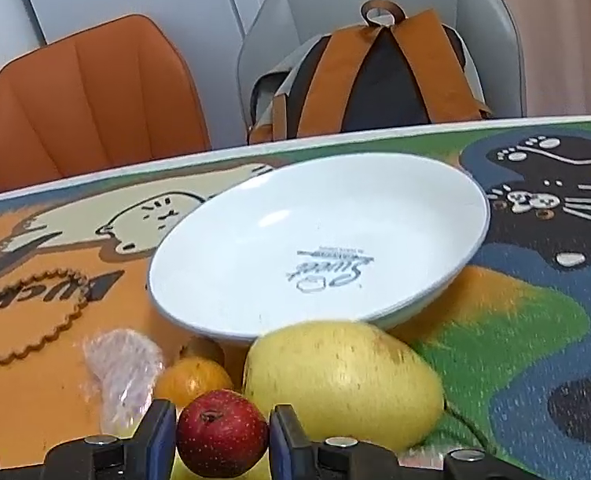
Measured from the camera, the farther of the small red fruit located at 223,434 and the spot at pixel 136,254 is the spot at pixel 136,254.
The spot at pixel 137,110 sits deeper in the scene than the spot at pixel 44,377, by 813 mm.
Seen from the camera, the spot at pixel 283,401 lies at a depth of 205 mm.
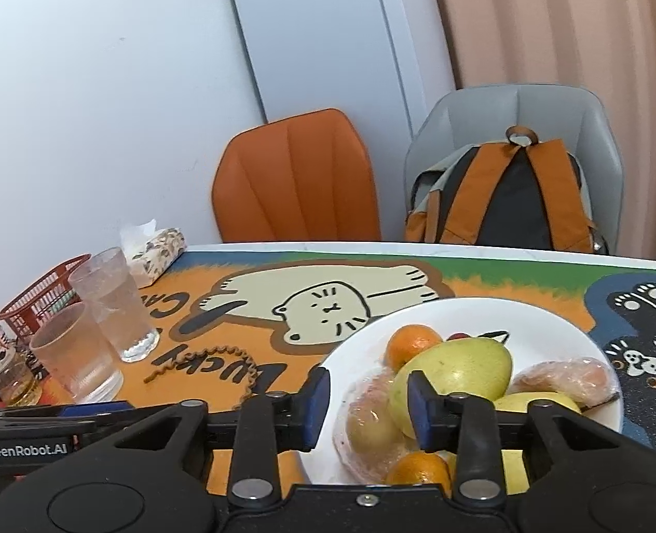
Measured from the camera, the farther of the orange chair located at 299,181 and the red basket located at 40,298 is the orange chair.
The spot at pixel 386,233 sits deeper in the scene than the spot at pixel 563,461, by 1079 mm.
Seen from the camera, the spot at pixel 268,377 lies at a depth of 340 mm.
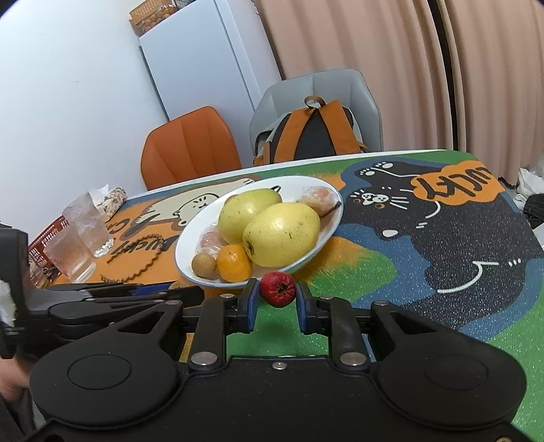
Measured from the camera, the farther of the small red fruit located at 278,289 and the spot at pixel 288,181 is the spot at pixel 288,181.
The white plate located at 190,234 sits deeper in the scene than the spot at pixel 241,321, by 225 mm.
Seen from the camera, the spot at pixel 350,320 lies at a depth of 79 mm.
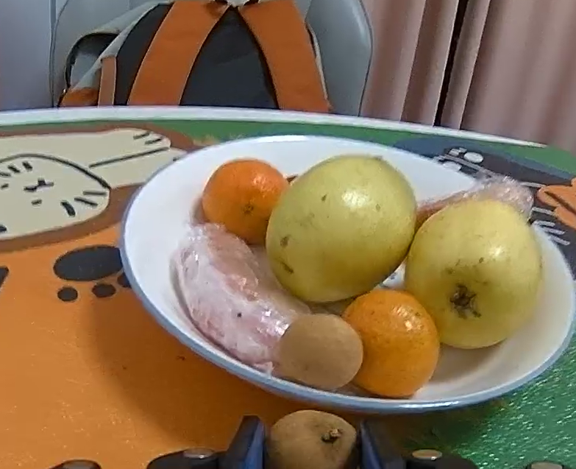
Measured from the camera, the farther of the backpack located at 210,53 and the spot at pixel 494,445 is the backpack located at 210,53.
The spot at pixel 180,247 sits deeper in the scene than the white plate located at 532,354, by 47 mm.
Seen from the camera, the spot at pixel 175,57 lies at a depth of 670 mm.
